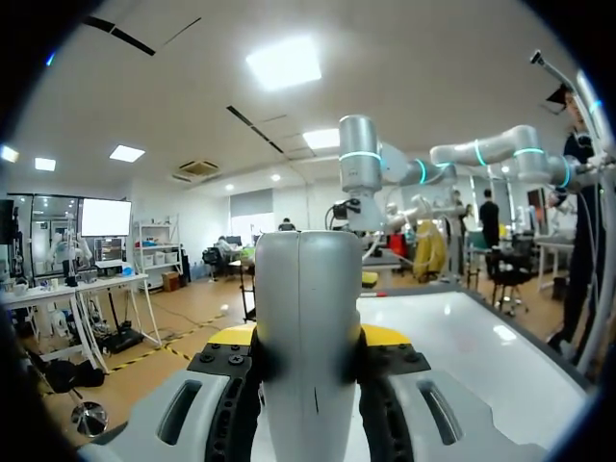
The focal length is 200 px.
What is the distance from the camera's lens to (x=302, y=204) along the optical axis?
5063 millimetres

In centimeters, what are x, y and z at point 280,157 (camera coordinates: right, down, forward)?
(-65.9, -164.6, 388.3)

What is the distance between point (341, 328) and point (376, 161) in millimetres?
424

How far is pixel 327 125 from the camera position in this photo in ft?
9.065

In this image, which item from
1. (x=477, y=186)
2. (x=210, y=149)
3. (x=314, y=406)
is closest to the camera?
(x=314, y=406)

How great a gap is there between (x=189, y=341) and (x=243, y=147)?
3.086 m

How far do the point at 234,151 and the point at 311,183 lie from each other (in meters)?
2.234

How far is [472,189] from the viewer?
394.8cm

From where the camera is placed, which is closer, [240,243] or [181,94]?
[181,94]

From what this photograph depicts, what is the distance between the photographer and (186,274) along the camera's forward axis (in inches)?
168.20

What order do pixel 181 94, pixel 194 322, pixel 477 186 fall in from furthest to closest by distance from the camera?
pixel 477 186 > pixel 194 322 > pixel 181 94

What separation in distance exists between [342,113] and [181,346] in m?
3.388

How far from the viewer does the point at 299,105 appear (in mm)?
2181

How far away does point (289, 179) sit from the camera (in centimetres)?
491.4

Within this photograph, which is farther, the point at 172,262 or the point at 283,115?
the point at 172,262

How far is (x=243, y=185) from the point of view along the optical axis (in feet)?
16.244

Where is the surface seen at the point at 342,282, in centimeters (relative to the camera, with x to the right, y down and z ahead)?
(1.1, 1.7, 7.8)

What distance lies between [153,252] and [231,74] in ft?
12.960

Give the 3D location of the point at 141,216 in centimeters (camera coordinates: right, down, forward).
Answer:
(-384.4, -50.1, 337.1)

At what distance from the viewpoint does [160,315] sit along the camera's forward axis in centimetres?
215.9

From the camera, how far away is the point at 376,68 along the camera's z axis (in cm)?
148.0

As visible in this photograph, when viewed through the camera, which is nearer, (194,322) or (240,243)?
(194,322)

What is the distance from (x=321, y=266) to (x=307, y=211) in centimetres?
500.9
